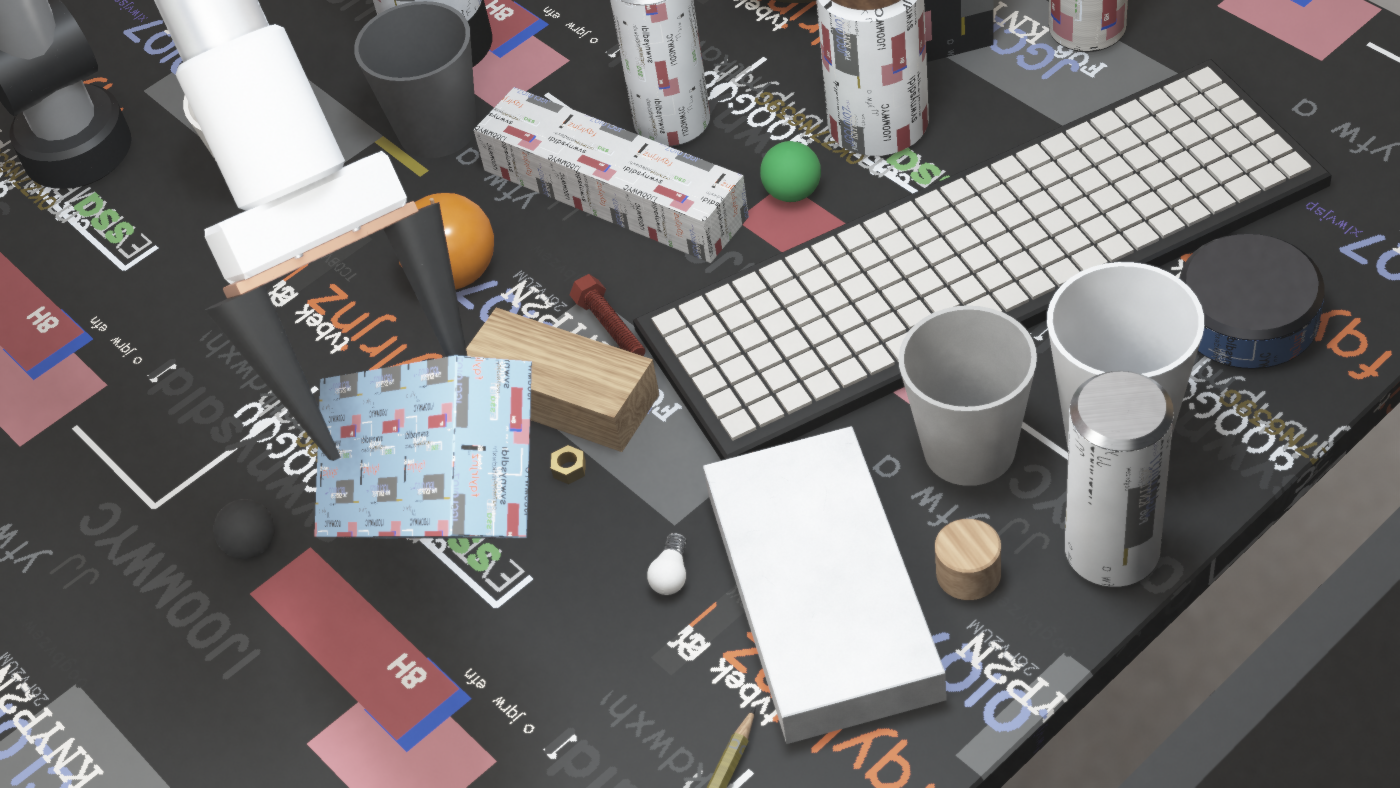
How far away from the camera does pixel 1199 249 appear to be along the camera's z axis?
4.254 ft

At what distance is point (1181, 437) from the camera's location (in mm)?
1251

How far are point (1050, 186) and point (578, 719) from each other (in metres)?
0.470

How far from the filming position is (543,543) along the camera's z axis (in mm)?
1255

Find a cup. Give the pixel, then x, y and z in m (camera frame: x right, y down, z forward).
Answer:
(968,375), at (0.158, -0.011, 1.254)

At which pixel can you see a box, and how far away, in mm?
(823,586), 1178 mm

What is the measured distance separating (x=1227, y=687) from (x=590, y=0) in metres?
0.902

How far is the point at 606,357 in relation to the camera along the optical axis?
50.98 inches

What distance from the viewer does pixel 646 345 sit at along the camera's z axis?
1.336 m

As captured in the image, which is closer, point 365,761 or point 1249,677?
point 1249,677

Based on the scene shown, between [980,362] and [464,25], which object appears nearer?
[980,362]

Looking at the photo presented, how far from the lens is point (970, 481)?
124.2cm

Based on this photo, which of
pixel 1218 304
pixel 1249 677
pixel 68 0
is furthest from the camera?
pixel 68 0

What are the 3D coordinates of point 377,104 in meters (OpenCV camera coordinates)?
(-0.229, -0.206, 1.513)

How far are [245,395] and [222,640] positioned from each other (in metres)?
0.185

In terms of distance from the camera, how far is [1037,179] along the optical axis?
54.09 inches

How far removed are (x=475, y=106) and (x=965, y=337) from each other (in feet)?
1.456

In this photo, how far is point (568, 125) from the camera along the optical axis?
141.8cm

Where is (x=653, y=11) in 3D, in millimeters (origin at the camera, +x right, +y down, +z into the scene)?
(-30, -243, 1354)
